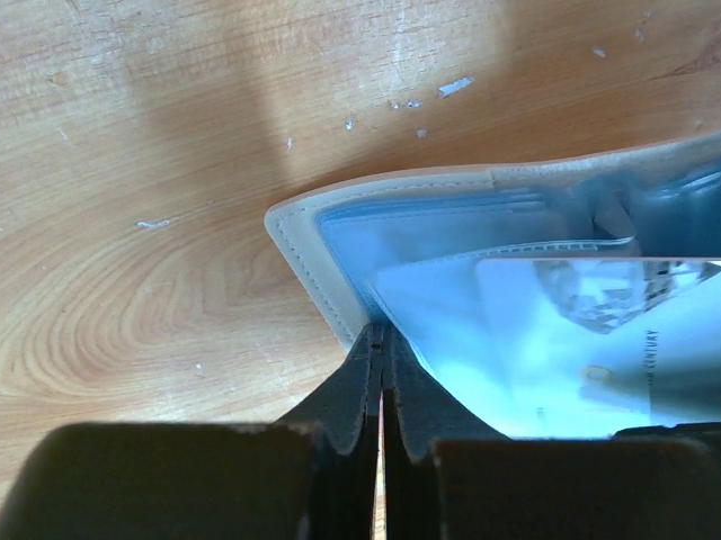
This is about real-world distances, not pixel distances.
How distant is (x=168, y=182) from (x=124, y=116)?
0.054ft

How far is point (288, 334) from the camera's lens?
14.6 centimetres

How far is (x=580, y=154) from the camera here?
133 mm

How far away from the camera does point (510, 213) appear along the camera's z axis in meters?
0.115

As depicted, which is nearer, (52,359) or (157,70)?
(157,70)

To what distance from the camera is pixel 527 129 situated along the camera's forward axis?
125 mm

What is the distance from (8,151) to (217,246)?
4.6 centimetres

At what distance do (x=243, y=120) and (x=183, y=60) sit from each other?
1.7cm

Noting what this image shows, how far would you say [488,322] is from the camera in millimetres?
115

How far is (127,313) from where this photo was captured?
0.428 feet

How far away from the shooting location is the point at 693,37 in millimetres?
120

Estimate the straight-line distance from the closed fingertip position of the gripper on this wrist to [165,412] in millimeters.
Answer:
72

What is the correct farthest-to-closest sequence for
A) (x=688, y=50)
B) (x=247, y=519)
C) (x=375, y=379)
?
(x=688, y=50) > (x=375, y=379) > (x=247, y=519)

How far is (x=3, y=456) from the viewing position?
0.149 metres

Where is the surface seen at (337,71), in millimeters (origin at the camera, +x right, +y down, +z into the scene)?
(-5, -44, 107)

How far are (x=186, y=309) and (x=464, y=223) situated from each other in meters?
0.077

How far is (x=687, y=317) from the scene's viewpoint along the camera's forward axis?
0.091 metres

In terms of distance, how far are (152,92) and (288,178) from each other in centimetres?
3.4

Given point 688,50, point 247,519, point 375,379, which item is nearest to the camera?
point 247,519

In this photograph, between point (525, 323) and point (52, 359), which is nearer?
point (525, 323)

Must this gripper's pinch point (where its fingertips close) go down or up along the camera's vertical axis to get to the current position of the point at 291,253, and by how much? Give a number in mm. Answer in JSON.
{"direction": "up", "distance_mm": 23}

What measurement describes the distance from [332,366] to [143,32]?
0.104 meters

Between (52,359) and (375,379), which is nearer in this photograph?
(375,379)

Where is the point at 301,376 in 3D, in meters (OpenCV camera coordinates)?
(-0.019, 0.034, 0.157)

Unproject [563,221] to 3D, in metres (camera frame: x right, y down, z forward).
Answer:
(0.049, -0.012, 0.115)

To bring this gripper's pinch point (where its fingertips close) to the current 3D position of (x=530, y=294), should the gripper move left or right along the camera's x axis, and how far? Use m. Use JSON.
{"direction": "right", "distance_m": 0.030}

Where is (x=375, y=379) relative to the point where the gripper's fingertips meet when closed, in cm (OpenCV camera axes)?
(-0.3, 0.3, -5.1)
